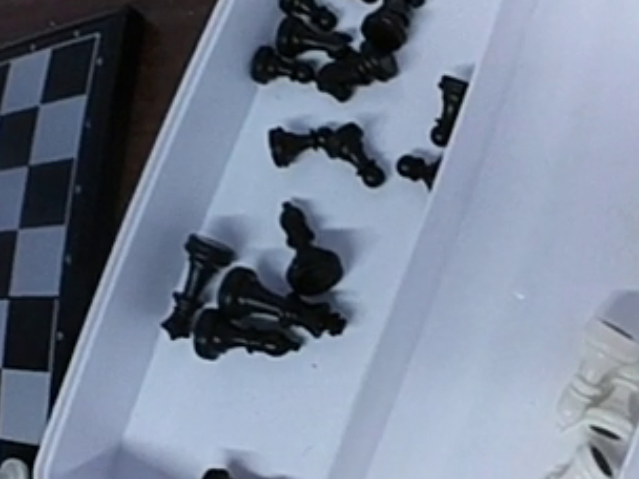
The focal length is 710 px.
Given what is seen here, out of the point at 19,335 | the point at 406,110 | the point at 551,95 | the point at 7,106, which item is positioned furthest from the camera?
the point at 7,106

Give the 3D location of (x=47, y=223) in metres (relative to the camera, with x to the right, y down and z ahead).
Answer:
(-0.123, -0.007, 0.307)

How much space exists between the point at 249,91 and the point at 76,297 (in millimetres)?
112

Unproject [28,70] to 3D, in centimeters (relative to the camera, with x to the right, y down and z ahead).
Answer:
(-15.1, -8.7, 34.1)

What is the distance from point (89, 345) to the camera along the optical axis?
0.819ft

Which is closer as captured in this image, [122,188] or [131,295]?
[131,295]

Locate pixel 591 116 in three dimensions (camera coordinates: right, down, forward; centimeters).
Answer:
(9.3, -4.2, 23.0)

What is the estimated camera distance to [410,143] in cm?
25.5

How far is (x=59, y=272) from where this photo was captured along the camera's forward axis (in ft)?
0.973

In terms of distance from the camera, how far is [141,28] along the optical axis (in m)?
0.331

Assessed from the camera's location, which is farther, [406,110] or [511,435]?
[406,110]

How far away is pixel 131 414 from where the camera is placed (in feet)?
0.907

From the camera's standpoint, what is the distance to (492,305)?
0.229 m

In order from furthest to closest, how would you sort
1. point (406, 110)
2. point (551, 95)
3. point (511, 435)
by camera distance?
point (406, 110), point (551, 95), point (511, 435)

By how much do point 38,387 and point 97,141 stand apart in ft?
0.363

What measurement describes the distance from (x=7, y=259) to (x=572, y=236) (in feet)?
0.807

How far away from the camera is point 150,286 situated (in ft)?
0.883

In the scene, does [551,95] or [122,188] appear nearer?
[551,95]

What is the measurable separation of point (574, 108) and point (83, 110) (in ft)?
0.704

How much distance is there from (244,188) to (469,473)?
5.44 inches

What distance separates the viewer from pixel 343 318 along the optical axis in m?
0.244

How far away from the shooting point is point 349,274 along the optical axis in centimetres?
25.3

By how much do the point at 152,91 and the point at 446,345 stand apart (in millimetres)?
182
